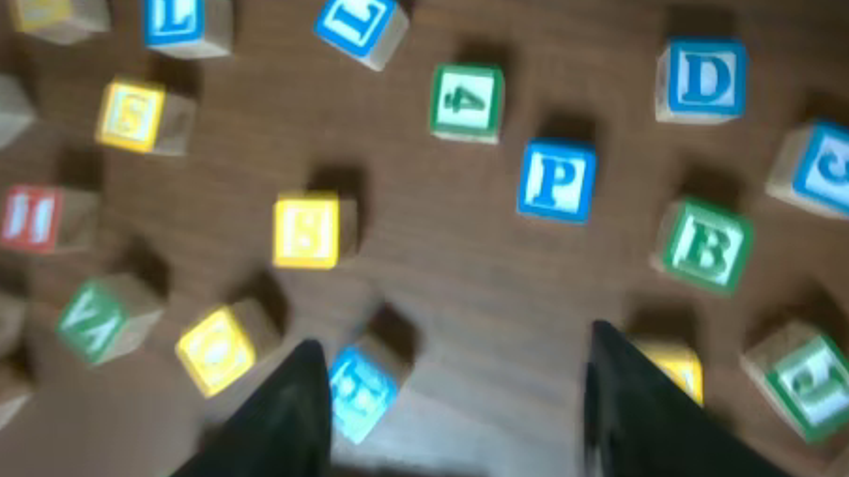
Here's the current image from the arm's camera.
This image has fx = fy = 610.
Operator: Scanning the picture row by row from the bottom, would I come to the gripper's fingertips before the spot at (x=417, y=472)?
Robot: No.
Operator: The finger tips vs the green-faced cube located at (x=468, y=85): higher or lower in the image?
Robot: The finger tips are lower in the image.
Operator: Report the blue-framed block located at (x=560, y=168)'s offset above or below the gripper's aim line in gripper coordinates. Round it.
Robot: The up/down offset of the blue-framed block located at (x=560, y=168) from the tool axis, in the gripper's frame, is 4 cm down.
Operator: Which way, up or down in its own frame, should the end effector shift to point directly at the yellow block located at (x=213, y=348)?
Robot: For pointing at the yellow block located at (x=213, y=348), the required vertical shift in gripper coordinates is down.
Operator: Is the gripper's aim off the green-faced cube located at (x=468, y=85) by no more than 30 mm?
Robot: yes
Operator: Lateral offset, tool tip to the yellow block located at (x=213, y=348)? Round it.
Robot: 11 cm to the left to line up with the yellow block located at (x=213, y=348).
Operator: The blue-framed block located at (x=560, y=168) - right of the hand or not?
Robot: yes
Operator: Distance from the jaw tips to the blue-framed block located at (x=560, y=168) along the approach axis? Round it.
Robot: The blue-framed block located at (x=560, y=168) is 16 cm ahead.
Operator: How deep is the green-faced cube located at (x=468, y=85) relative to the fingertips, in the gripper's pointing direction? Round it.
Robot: The green-faced cube located at (x=468, y=85): 19 cm.
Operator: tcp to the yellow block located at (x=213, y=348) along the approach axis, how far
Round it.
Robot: Looks like 15 cm.
